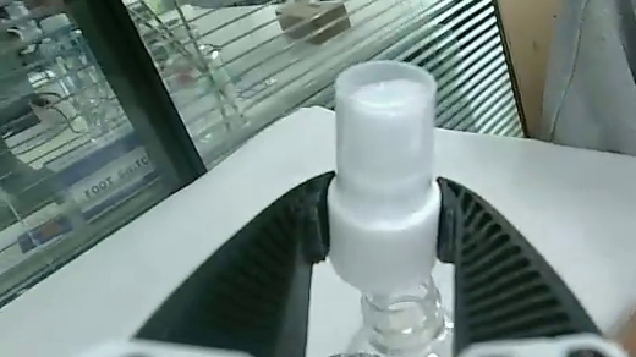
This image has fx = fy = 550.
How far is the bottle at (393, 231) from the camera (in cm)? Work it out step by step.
True size ≈ 2.4 cm
Edge pixels: (331, 234), (437, 229)
Size in pixels = √((437 - 331)² + (234 - 229)²) = 106 px
Distance from the camera = focal length · true size / size in pixels = 550 · 2.4 / 106 = 12.5 cm
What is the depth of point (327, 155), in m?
0.595
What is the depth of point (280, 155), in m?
0.623
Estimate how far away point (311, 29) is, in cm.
86.9
